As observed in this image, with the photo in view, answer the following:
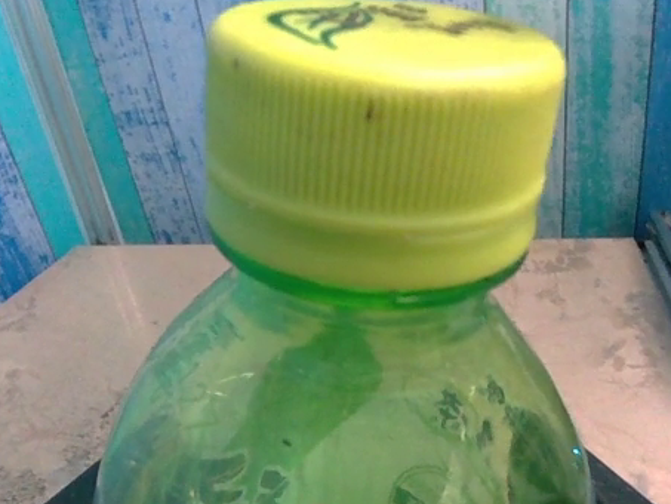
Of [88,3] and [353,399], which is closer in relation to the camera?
[353,399]

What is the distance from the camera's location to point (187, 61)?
0.709 m

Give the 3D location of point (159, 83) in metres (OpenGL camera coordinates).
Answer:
(-0.224, 0.214, -0.734)

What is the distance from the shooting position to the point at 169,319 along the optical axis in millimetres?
600

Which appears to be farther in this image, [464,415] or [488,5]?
[488,5]

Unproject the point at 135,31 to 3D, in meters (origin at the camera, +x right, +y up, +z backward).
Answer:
(-0.247, 0.272, -0.709)

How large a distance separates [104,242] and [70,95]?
0.212 meters

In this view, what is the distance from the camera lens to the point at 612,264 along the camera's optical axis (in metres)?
0.572

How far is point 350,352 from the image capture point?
0.185 feet

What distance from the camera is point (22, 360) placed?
22.36 inches

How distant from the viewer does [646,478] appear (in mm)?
352

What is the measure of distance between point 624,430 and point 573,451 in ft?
1.210

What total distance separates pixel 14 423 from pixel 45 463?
7.1 centimetres

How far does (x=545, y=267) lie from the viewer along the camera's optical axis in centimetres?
58.5

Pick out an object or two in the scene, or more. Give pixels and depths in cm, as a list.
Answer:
- light green cap [384, 138]: 4.8 cm

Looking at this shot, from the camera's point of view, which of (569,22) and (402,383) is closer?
(402,383)

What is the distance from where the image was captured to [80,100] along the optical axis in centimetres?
77.6

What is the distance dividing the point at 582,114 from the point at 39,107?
67.7 cm
